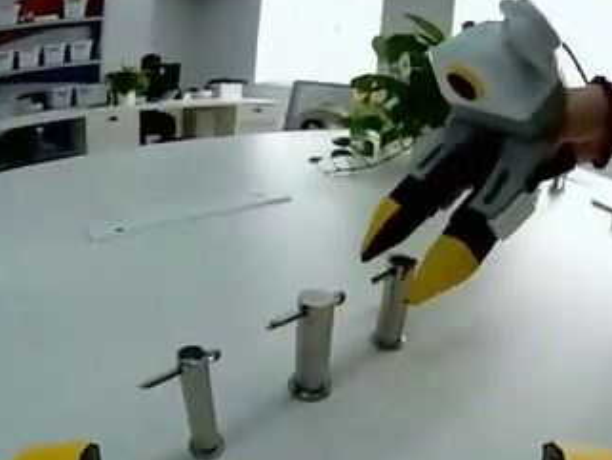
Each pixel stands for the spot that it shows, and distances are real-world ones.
(1) What's the as-the-crow-flies distance from pixel (79, 121) to pixel (79, 113)? Use a full sentence.
Solution: The vector from pixel (79, 121) to pixel (79, 113) has a length of 8 centimetres.
(2) What's the as-the-crow-flies distance from pixel (445, 201) to pixel (29, 195)? Use a full sentence.
Solution: The vector from pixel (445, 201) to pixel (29, 195) has a length of 66 centimetres.
(3) What's the as-the-crow-flies distance from pixel (294, 188) to pixel (334, 92)? Use a full sentence.
Solution: The vector from pixel (294, 188) to pixel (334, 92) has a length of 168 centimetres.
